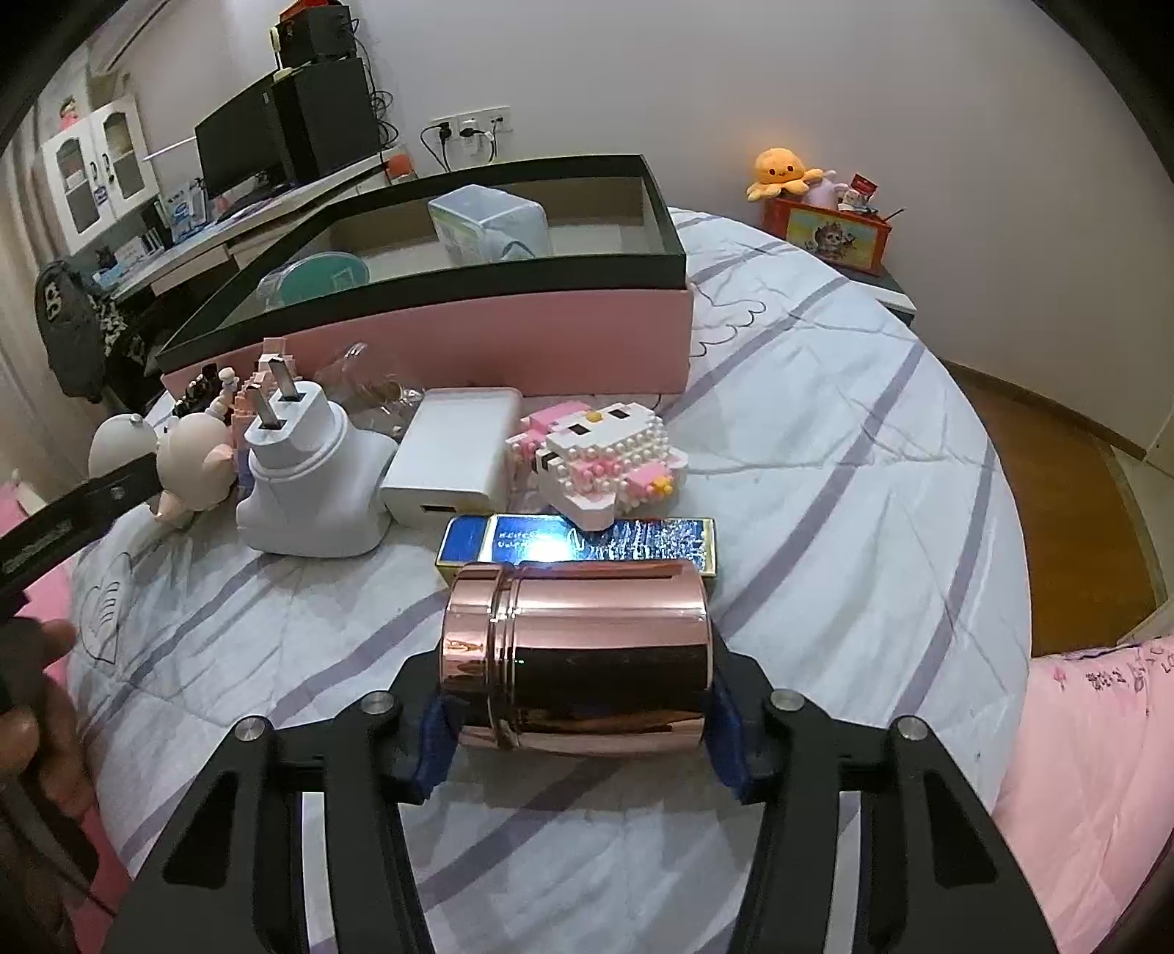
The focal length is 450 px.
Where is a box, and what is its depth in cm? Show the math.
Pixel: (503, 538)
Opposite edges: (439, 549), (715, 546)
Apparent span = √((715 - 439)² + (549 - 546)²) = 276 px
Physical span ≈ 7.8 cm
Distance = focal length × physical span / apparent span = 450 × 7.8 / 276 = 12.7 cm
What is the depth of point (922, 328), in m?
1.150
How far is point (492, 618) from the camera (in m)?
0.086
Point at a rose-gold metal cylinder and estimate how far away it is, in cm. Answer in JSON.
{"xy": [560, 657], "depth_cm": 8.2}
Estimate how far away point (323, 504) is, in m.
0.125
